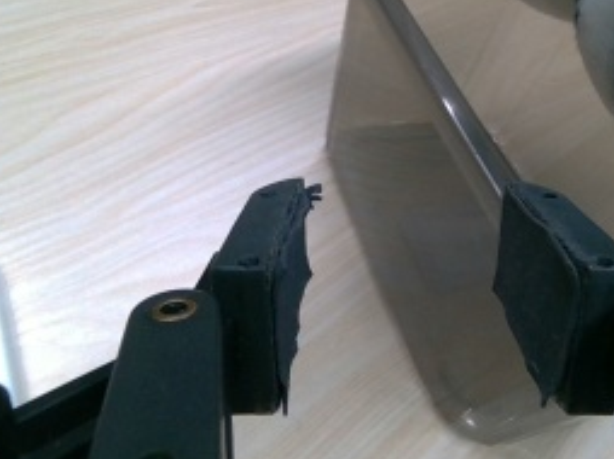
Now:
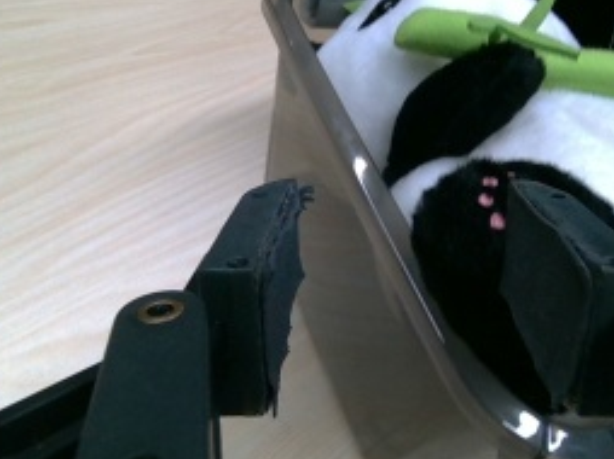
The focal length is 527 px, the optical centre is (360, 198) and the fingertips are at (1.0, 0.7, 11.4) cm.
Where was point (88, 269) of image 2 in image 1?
[160, 215]
